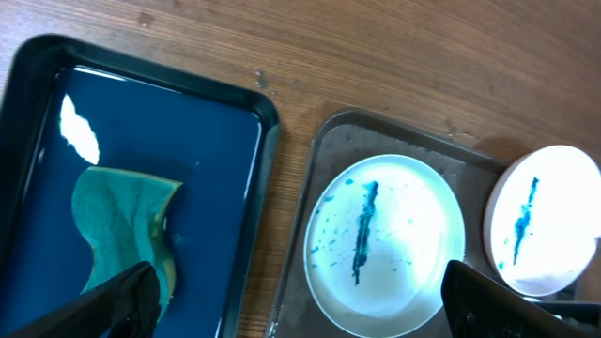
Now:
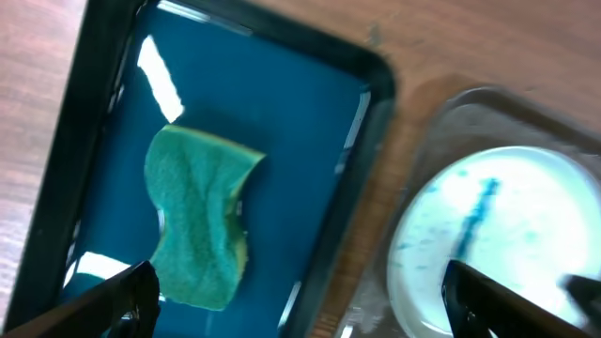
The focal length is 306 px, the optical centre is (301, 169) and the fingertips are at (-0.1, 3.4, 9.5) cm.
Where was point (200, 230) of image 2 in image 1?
[129, 253]
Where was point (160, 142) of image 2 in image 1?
[84, 181]
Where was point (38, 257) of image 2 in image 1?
out of view
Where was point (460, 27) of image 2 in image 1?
[327, 69]
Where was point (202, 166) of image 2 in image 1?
[126, 197]
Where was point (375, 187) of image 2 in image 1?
[281, 199]
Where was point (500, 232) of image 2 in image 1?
[388, 223]
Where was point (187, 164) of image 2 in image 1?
[112, 197]
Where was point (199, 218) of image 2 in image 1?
[127, 242]
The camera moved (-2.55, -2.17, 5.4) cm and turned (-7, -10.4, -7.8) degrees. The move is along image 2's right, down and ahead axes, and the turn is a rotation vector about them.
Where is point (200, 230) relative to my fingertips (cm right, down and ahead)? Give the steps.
Same point in image 1: (129, 253)
Lens distortion: small
Without the rotation = (129, 253) rotated by (7, 10.4, 7.8) degrees = (192, 191)
Disparity in y = 191 - 230 = -39 px
Pixels from centre = 191 - 169 = 22 px
Depth = (focal length × move down - pixels from centre × move ahead) / disparity = (306 × (-2.17) - 22 × 5.4) / (-39) = (-664.02 - 118.8) / (-39) = -782.82 / (-39) = 20.1 cm
Right of the camera = (x - centre x) × depth / focal length = (200 - 301) × 20.1 / 306 = -6.6 cm
Down from the camera = (y - centre y) × depth / focal length = (230 - 169) × 20.1 / 306 = 4.0 cm
Offset = (right, down, depth) - fingertips = (-6.6, 4.0, 20.1) - (-0.1, 3.4, 9.5) = (-6.5, 0.6, 10.6) cm
Between the fingers? no
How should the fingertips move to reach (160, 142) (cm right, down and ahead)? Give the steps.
Same point in image 1: (84, 181)
Lens distortion: small
Without the rotation = (84, 181) rotated by (7, 10.4, 7.8) degrees = (160, 121)
Disparity in y = 121 - 142 = -21 px
Pixels from centre = 121 - 169 = -48 px
Depth = (focal length × move down - pixels from centre × move ahead) / disparity = (306 × (-2.17) - (-48) × 5.4) / (-21) = (-664.02 - (-259.2)) / (-21) = -404.82 / (-21) = 19.3 cm
Right of the camera = (x - centre x) × depth / focal length = (160 - 301) × 19.3 / 306 = -8.9 cm
Down from the camera = (y - centre y) × depth / focal length = (142 - 169) × 19.3 / 306 = -1.7 cm
Offset = (right, down, depth) - fingertips = (-8.9, -1.7, 19.3) - (-0.1, 3.4, 9.5) = (-8.8, -5.1, 9.8) cm
Between the fingers? no
